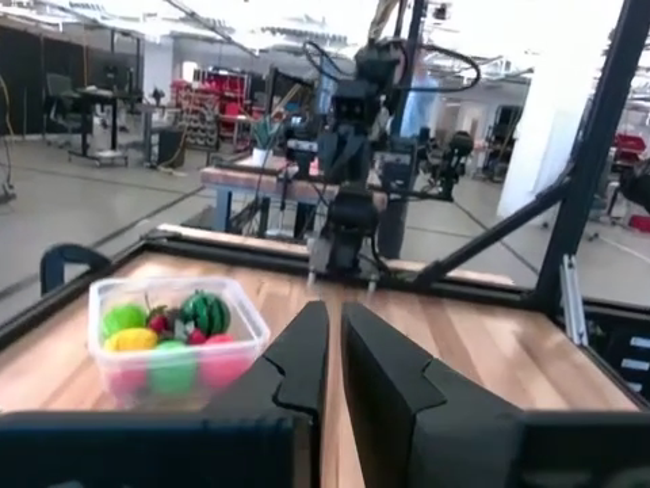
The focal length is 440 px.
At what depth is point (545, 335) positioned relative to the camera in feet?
2.300

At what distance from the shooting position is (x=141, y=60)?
509.9 centimetres

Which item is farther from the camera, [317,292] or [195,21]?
[195,21]

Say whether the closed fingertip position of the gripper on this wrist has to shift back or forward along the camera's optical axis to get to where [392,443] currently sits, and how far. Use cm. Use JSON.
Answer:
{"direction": "back", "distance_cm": 4.1}

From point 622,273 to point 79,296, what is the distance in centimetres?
435.6

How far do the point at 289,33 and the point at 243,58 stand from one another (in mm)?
624

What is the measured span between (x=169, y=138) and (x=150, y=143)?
9.19 inches

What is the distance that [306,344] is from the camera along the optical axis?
7.9cm

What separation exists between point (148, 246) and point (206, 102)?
485.6 cm

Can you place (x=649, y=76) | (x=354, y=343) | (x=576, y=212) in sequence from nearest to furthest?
(x=354, y=343) → (x=576, y=212) → (x=649, y=76)

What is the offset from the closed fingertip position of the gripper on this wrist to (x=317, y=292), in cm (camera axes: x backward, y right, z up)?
(-61.8, -1.8, -6.0)

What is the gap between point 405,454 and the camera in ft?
0.205

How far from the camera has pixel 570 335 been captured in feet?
2.319

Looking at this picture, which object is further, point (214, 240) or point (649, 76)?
point (649, 76)

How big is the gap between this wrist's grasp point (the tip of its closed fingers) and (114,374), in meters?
0.334

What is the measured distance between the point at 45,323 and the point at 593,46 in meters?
4.941

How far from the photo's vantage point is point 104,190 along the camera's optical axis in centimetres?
454.8

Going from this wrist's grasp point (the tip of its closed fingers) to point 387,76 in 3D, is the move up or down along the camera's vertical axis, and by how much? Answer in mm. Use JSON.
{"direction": "up", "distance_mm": 240}

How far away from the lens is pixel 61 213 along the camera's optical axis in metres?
3.622

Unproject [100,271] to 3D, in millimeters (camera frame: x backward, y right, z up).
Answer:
(-638, -337, -42)

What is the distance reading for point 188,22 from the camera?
16.272ft

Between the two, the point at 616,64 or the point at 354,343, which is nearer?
the point at 354,343

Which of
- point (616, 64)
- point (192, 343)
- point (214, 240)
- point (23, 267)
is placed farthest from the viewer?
point (23, 267)

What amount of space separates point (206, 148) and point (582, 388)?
534.9 centimetres

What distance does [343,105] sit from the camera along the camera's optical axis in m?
0.581

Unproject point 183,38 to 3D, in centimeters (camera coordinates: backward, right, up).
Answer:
(-509.8, -167.9, 242.8)

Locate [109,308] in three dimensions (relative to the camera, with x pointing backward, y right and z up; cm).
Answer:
(-47.8, -24.3, -7.2)
